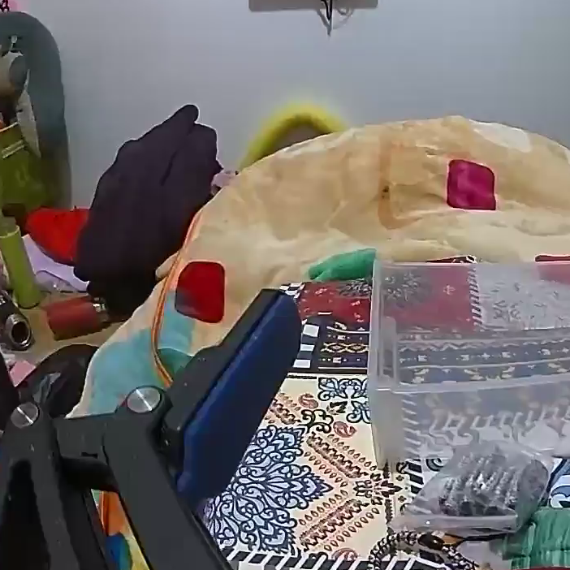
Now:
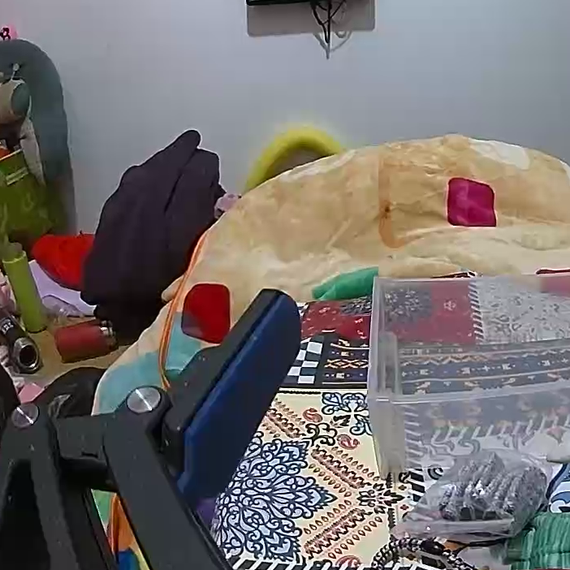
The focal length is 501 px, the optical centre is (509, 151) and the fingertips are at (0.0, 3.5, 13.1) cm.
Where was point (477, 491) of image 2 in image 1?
[479, 484]
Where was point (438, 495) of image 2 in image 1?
[438, 488]
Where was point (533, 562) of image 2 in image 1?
[534, 558]
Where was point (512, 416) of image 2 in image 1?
[512, 406]
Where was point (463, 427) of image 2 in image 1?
[462, 416]
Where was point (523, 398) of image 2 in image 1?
[524, 389]
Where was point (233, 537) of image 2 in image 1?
[226, 527]
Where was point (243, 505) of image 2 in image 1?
[237, 494]
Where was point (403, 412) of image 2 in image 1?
[402, 401]
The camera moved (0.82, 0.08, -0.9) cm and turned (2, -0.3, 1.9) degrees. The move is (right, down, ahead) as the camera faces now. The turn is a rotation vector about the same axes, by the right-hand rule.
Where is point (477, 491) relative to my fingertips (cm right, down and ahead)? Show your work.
Match in image 1: (479, 484)
Lens distortion: too large to triangulate
Depth ~ 23.5 cm
Right of the camera ~ -1.8 cm
Down from the camera ~ 19.2 cm
From the fingertips = (right, down, depth) - fingertips = (-1.8, 19.2, 23.5) - (0.0, 3.5, 13.1) = (-1.8, 15.7, 10.4) cm
Would the fingertips close on that exact spot? no
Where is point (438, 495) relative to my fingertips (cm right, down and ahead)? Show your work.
Match in image 1: (438, 488)
Lens distortion: too large to triangulate
Depth ~ 23.9 cm
Right of the camera ~ -4.1 cm
Down from the camera ~ 20.0 cm
From the fingertips = (right, down, depth) - fingertips = (-4.1, 20.0, 23.9) - (0.0, 3.5, 13.1) = (-4.1, 16.5, 10.8) cm
Would the fingertips close on that exact spot? no
